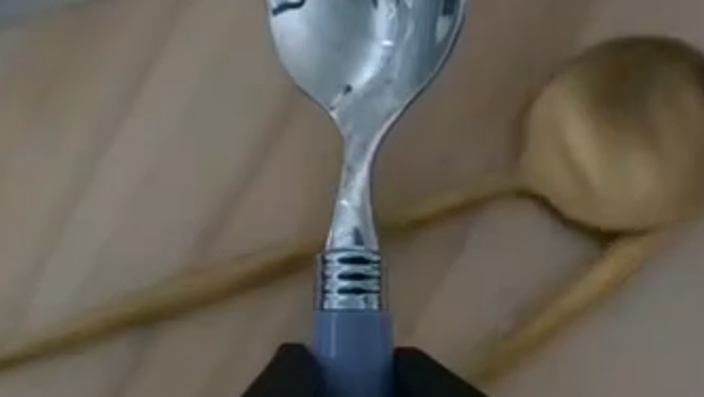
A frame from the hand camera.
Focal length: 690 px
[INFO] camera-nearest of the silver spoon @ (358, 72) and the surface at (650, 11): The silver spoon @ (358, 72)
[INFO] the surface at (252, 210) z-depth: 16cm
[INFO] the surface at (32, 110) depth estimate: 16cm
